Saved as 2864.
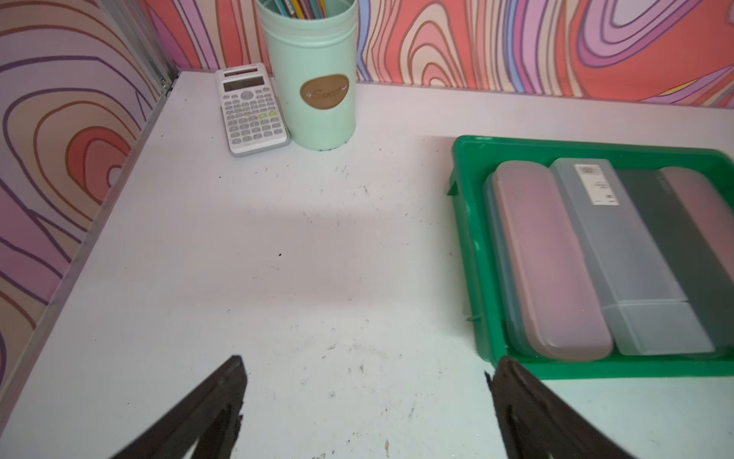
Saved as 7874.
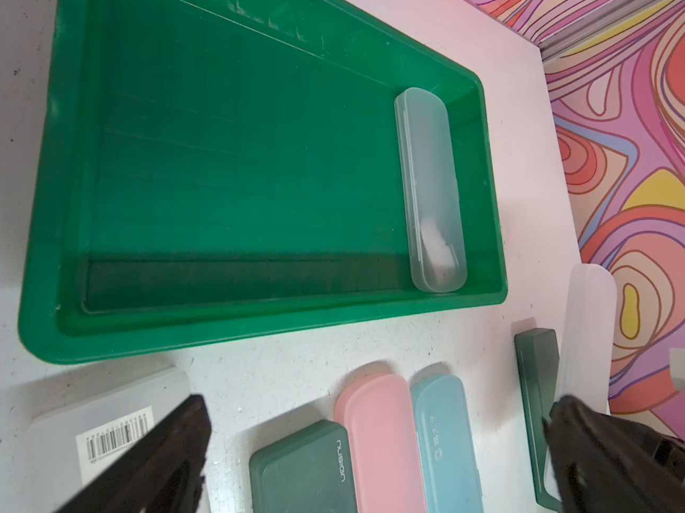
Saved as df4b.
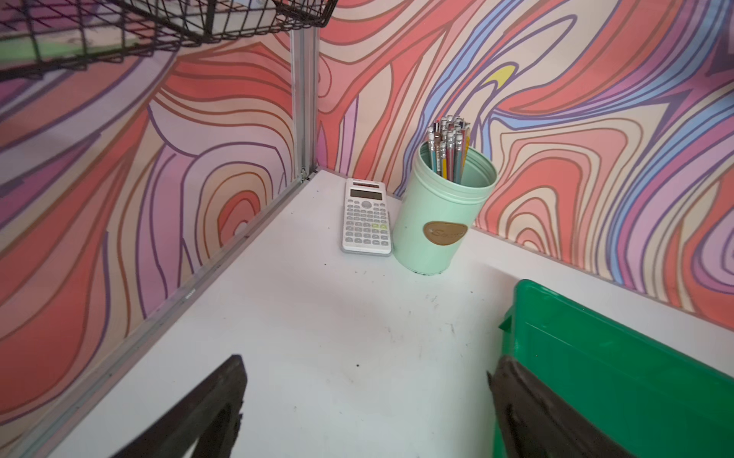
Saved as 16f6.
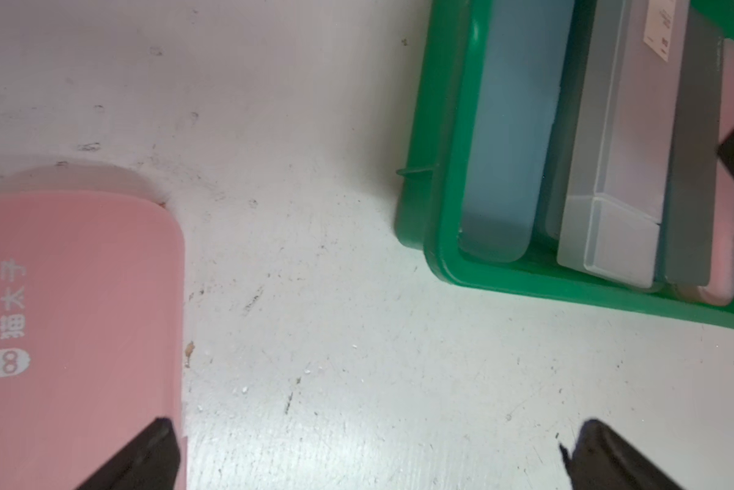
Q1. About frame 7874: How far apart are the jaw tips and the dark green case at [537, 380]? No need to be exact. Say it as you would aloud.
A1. Forty-four centimetres.

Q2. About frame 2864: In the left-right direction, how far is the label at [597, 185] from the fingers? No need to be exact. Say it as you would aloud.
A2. Twenty-eight centimetres to the right.

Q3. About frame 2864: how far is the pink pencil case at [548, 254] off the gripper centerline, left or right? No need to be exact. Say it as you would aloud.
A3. Twenty centimetres to the right.

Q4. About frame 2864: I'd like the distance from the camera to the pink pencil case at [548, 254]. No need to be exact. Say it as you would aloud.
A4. Twenty-eight centimetres.

